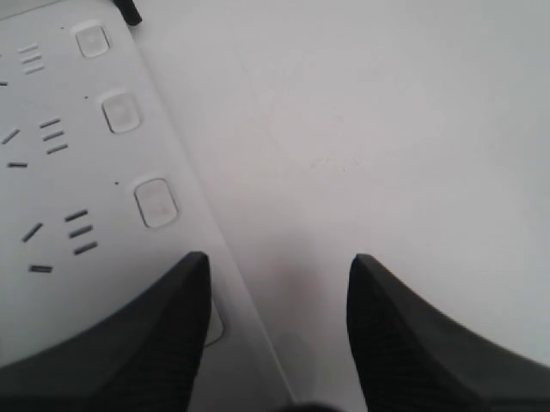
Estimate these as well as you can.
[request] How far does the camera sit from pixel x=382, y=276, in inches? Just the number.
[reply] 4.0
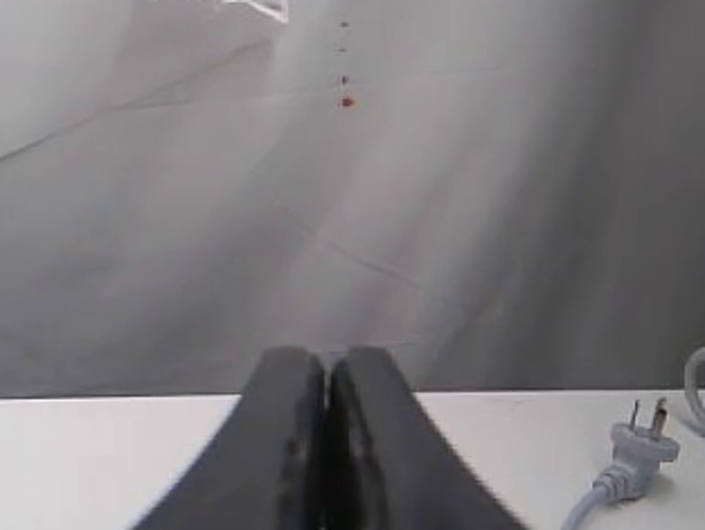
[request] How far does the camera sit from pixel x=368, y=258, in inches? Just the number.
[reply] 40.6
